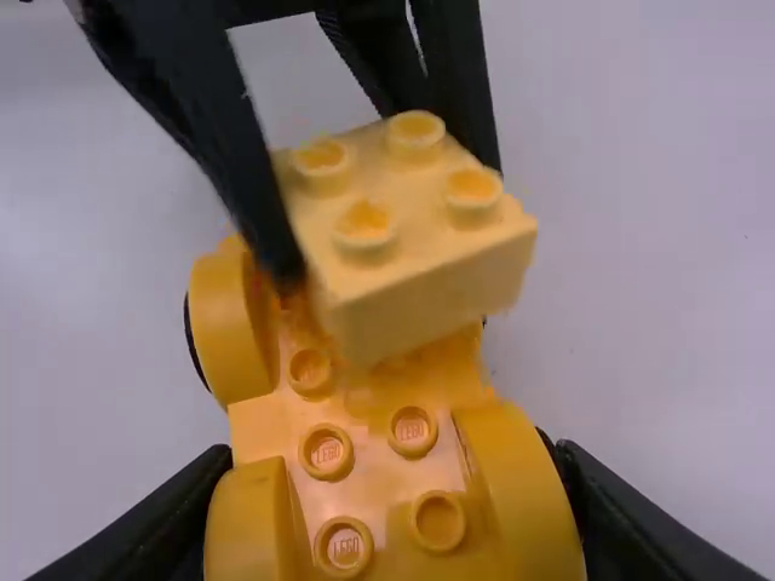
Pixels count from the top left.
What's the planar correction from the current tool axis to the yellow block at (413, 236), in centimeters?
=> Go 0.3 cm to the right and 5.1 cm up.
Checking: how far is the yellow block at (413, 236) from my camera right now, in centimeters?
=> Close to 6.8 cm.
